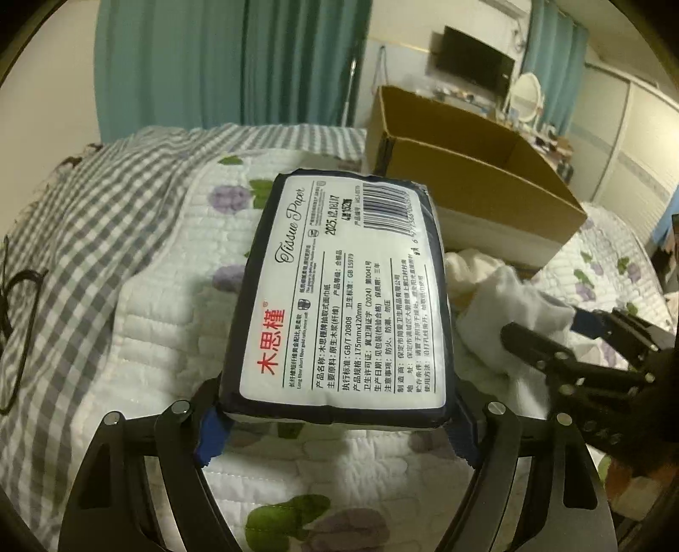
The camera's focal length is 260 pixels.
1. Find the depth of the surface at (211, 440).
About 0.066 metres.
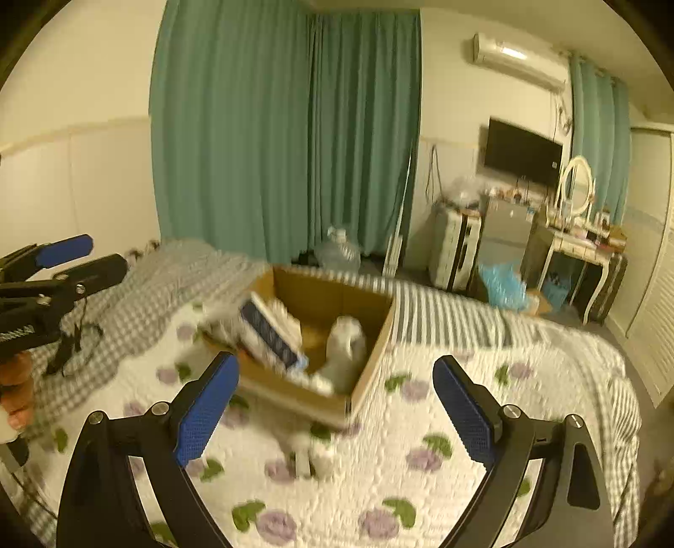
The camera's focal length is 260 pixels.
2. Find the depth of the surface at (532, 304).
About 1.266 metres.
